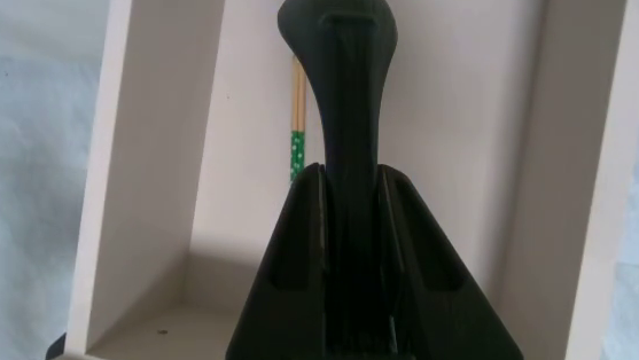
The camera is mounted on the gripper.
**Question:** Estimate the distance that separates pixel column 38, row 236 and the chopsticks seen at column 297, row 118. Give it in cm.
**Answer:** Around 87.6 centimeters.

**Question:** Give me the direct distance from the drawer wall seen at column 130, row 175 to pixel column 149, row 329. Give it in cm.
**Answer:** Around 14.6 centimeters.

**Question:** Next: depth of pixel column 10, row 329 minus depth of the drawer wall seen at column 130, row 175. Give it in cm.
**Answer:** Around 64.1 centimeters.

